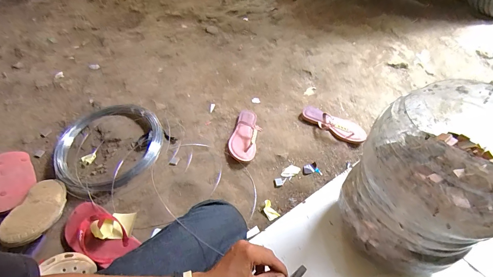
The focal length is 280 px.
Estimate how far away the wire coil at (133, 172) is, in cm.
90.1
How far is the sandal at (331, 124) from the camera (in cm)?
95.6
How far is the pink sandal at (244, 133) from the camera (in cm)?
92.1
